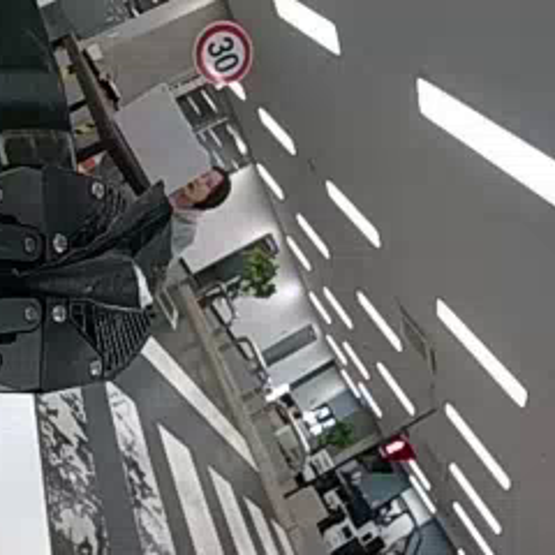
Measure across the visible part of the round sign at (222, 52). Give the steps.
Real span ≈ 43.8 cm
Edge pixels: (195, 52), (253, 52)
Span in the image = 253 - 195 = 58 px
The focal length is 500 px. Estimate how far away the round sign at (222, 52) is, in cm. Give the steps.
Depth = focal length × real span / span in the image = 500 × 43.8 / 58 = 377.6 cm
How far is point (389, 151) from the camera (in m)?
4.193
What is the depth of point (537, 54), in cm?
231.7
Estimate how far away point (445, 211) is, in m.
3.867
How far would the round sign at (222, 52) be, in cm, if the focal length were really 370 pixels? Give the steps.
Depth = focal length × real span / span in the image = 370 × 43.8 / 58 = 279.4 cm
